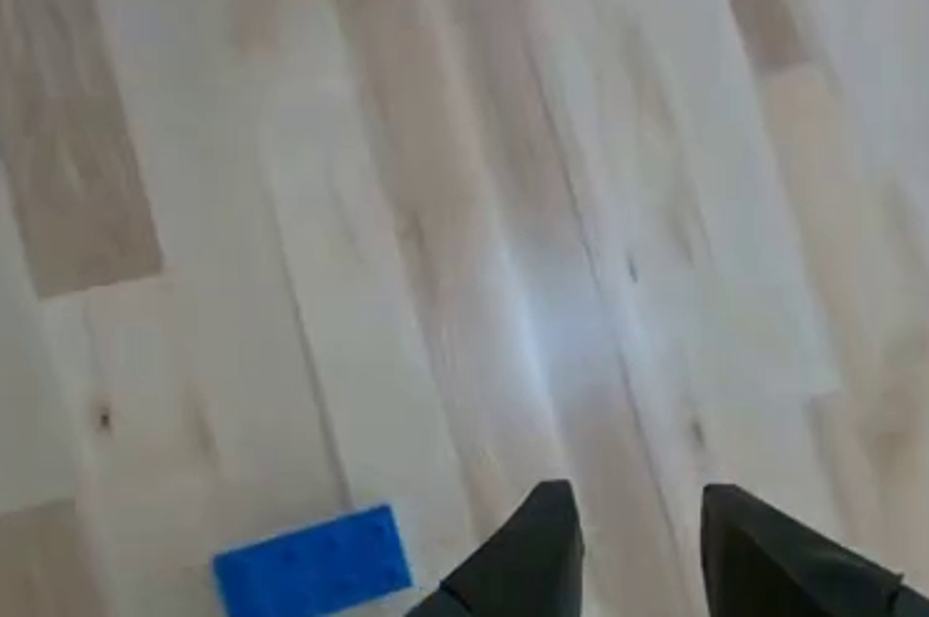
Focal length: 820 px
Actual length of the blue block, please.
1. 6.6 cm
2. 3.2 cm
3. 28.1 cm
4. 13.7 cm
Answer: 1
How broad is the blue block?
1. 1.0 cm
2. 3.3 cm
3. 1.8 cm
Answer: 2
I'd like the distance from the camera to the blue block.
1. 29.7 cm
2. 64.9 cm
3. 141.5 cm
Answer: 1
